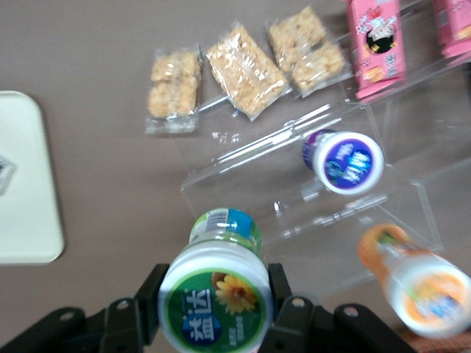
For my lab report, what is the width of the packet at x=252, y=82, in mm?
About 68 mm, judging by the image.
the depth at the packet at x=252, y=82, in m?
That's 0.358 m.
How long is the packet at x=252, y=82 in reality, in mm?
108 mm, roughly.
